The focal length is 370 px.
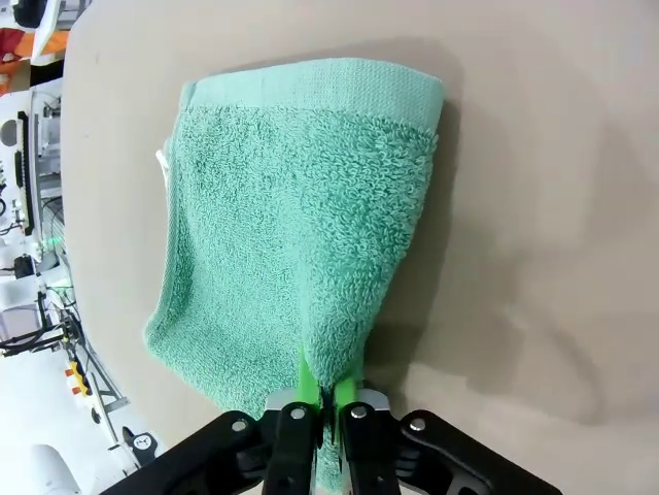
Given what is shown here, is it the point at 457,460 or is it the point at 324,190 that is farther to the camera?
the point at 324,190

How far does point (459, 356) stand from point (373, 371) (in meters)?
0.045

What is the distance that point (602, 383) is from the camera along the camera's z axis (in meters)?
0.098

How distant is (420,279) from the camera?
13.9 centimetres

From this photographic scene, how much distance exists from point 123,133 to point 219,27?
18.0 cm

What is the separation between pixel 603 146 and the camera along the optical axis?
0.284ft

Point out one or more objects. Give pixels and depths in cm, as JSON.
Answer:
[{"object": "fluffy folded towel", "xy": [300, 206], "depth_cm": 13.2}]

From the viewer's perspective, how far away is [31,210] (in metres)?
1.087

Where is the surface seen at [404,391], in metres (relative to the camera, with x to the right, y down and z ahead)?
(0.032, 0.060, 0.155)

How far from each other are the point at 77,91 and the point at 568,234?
1.930ft

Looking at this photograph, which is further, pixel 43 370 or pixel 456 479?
pixel 43 370

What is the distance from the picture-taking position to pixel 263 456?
0.093 meters

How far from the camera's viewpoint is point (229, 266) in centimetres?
17.7

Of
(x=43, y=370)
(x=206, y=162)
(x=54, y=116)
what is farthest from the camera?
(x=54, y=116)

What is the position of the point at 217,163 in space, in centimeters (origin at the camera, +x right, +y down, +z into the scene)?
(-5.5, -4.5, 17.3)

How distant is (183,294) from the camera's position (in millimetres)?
206

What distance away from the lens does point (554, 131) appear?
0.315 ft

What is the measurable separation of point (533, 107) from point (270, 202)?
10.5 centimetres
